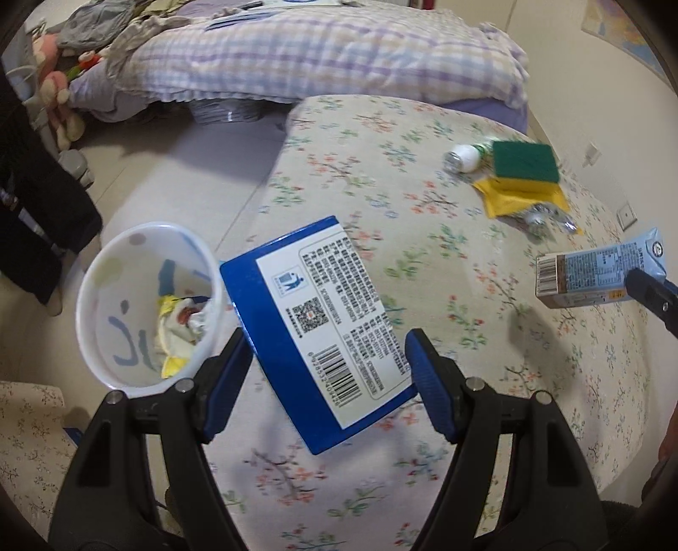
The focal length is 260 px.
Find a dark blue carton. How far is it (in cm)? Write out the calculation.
Location: (316, 329)
Endpoints: (259, 363), (383, 305)
Span in pixels = √((383 − 259)² + (363 − 305)²) = 137 px
Physical span ≈ 5.6 cm
Distance = focal length × physical span ÷ span in pixels = 260 × 5.6 ÷ 137 = 10.6 cm
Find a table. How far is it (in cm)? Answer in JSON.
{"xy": [424, 254], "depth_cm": 22.5}
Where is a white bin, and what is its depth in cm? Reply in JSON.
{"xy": [148, 305], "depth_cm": 31.8}
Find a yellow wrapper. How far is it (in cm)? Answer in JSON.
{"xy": [521, 199], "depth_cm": 23.1}
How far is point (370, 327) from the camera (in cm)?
10.5
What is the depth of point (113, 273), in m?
0.234
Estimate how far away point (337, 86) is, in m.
0.404
